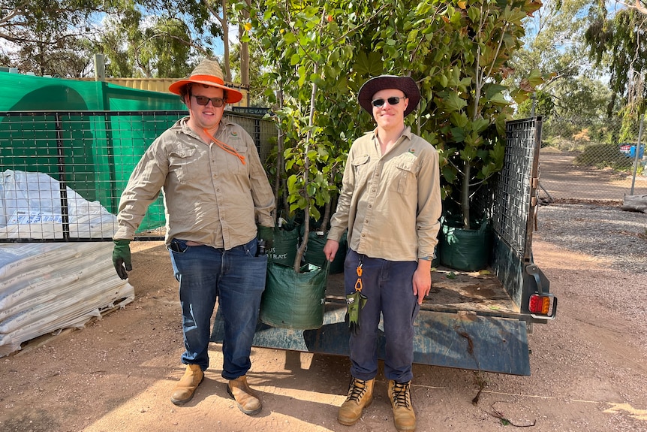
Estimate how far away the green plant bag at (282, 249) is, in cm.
377.5
